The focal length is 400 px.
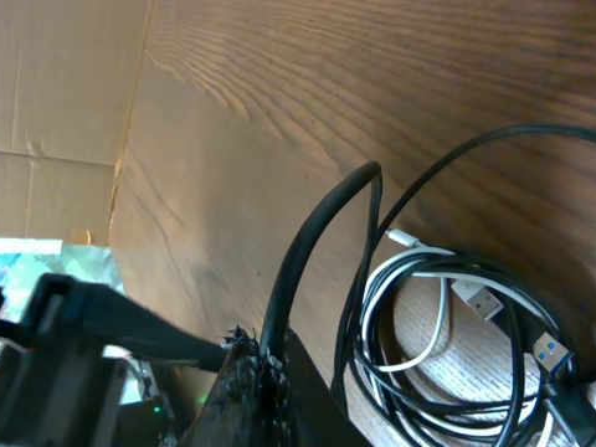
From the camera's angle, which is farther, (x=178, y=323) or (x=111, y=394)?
(x=178, y=323)

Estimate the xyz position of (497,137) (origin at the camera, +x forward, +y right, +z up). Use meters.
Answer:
(0.229, 0.108, 0.047)

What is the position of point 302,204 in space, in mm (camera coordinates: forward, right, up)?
(360, 3, 17)

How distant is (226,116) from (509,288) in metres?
0.38

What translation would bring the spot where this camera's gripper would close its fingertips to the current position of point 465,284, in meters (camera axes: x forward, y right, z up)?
(0.126, 0.096, 0.002)

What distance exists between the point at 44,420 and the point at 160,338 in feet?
0.17

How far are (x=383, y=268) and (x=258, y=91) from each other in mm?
257

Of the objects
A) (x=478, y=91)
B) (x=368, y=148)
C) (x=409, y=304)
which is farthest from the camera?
(x=368, y=148)

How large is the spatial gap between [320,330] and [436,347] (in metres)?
0.10

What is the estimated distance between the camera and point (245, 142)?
448 millimetres

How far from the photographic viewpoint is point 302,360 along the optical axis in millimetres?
83

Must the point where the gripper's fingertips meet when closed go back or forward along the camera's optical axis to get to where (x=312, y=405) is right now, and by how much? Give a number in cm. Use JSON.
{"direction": "back", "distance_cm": 2.8}

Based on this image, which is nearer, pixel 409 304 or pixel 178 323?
pixel 409 304

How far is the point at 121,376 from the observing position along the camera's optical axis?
0.20m

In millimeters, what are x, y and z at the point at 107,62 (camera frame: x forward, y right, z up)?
(784, -390, 329)

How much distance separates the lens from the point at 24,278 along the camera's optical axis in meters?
0.90

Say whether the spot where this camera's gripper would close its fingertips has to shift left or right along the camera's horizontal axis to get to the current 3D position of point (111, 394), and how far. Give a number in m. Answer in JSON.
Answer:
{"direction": "left", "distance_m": 0.084}

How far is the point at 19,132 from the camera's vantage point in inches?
29.71

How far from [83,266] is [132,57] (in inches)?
20.51

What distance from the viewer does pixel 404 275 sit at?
0.835 ft

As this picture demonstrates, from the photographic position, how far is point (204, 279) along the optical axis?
51.0 cm

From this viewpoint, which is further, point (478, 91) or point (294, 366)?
point (478, 91)

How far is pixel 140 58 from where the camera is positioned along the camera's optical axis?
81.3 cm

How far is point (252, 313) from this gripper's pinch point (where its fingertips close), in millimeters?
326

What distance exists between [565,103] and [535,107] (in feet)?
0.04

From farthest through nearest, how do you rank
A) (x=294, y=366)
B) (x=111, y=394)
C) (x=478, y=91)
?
(x=478, y=91)
(x=111, y=394)
(x=294, y=366)

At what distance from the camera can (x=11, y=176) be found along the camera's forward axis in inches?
30.89
